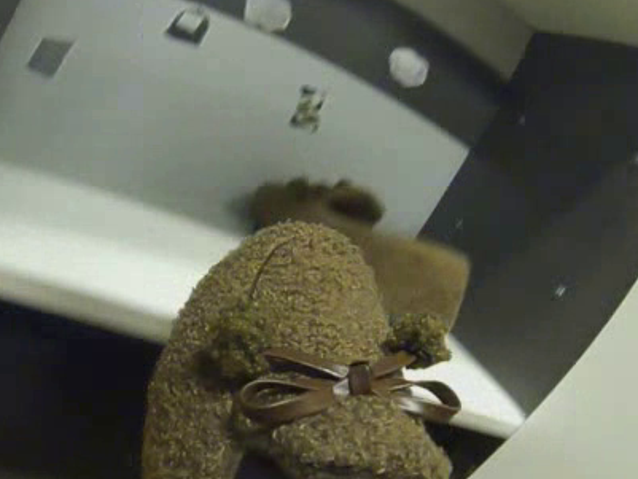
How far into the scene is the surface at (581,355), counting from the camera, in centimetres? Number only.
36.7

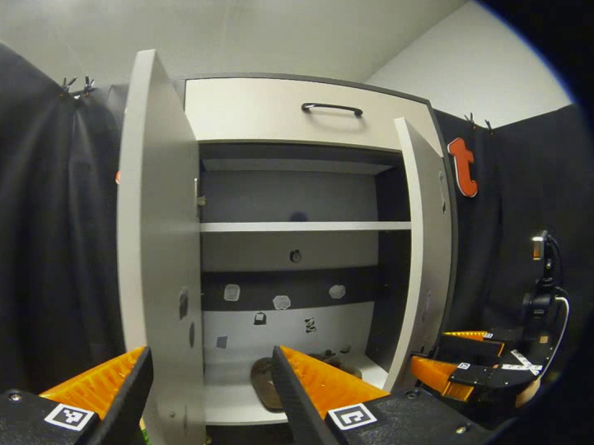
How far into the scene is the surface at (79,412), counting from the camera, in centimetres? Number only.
4.0

